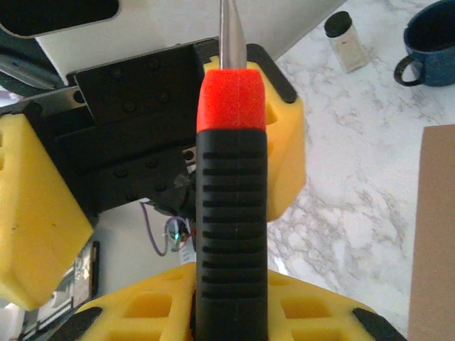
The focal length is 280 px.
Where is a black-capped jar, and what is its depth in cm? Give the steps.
Location: (346, 41)
Edge pixels: (333, 14), (357, 69)
Apparent size = sqrt((357 - 333)^2 + (69 - 14)^2) = 60 px
Physical size: about 10.9 cm
Depth = focal length * physical size / apparent size = 280 * 10.9 / 60 = 50.9 cm
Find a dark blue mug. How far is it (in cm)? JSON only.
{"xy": [435, 35], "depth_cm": 42.4}
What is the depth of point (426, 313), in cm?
20.7
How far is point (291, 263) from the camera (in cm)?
45.4
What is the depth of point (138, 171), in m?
0.14
